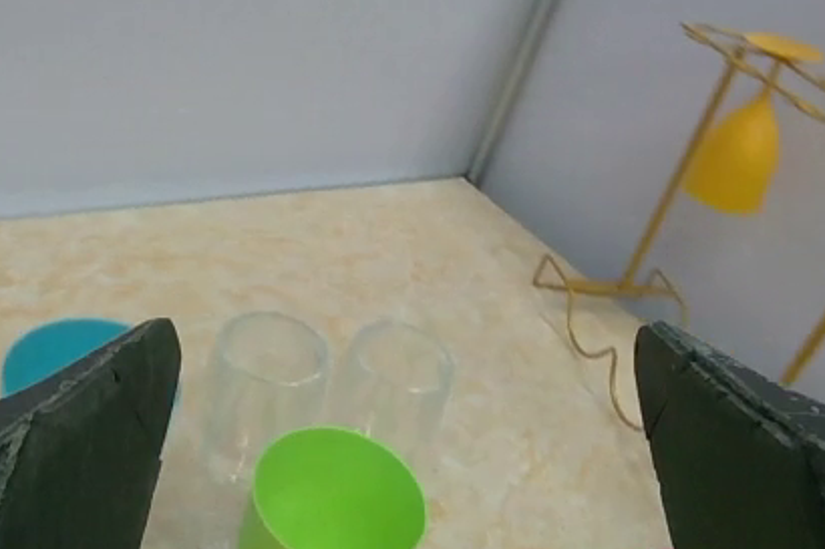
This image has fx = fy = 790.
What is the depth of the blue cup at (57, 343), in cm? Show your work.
Actual span ≈ 5.6 cm
Edge pixels: (0, 376), (100, 319)
Span in pixels = √((100 − 0)² + (376 − 319)²) = 115 px
Depth = focal length × actual span ÷ span in pixels = 790 × 5.6 ÷ 115 = 38.5 cm
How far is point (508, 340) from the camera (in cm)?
80.6
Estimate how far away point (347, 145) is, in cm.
98.7
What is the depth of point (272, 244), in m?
0.82
